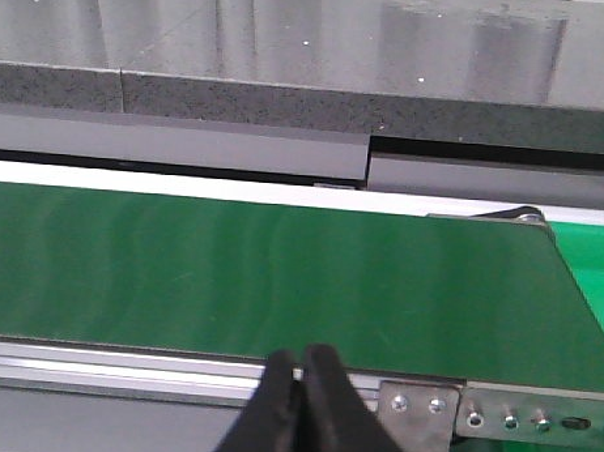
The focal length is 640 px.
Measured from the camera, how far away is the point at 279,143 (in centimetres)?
58.8

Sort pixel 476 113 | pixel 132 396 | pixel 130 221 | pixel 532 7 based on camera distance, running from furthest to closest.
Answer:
pixel 532 7 → pixel 476 113 → pixel 130 221 → pixel 132 396

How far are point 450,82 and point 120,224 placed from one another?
13.72 inches

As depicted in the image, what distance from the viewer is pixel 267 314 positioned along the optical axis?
1.012ft

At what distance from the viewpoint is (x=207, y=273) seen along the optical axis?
1.101 feet

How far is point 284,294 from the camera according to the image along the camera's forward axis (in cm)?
32.4

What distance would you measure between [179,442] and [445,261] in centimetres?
17.1

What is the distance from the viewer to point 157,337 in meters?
0.288

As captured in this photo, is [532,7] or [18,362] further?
[532,7]

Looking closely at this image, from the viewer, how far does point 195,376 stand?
0.924 ft

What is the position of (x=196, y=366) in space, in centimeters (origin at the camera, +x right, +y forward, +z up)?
(-4.6, 28.0, -6.1)

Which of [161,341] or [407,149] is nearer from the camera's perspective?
[161,341]

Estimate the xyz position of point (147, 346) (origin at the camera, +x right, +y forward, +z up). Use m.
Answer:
(-0.068, 0.283, -0.053)

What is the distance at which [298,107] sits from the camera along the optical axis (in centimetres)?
55.9

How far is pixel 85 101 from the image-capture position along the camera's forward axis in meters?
0.567

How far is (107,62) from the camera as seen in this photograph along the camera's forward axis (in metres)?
0.577

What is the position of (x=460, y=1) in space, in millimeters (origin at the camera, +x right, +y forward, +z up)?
(248, 1014, 351)

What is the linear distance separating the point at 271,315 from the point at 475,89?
1.166ft

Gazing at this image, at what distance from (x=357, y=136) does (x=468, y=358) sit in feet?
1.063

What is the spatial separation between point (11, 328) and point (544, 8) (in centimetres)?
95.2

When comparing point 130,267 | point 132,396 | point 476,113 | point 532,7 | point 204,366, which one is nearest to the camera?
point 204,366

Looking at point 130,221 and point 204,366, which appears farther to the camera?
point 130,221

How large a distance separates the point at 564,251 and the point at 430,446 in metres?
0.258
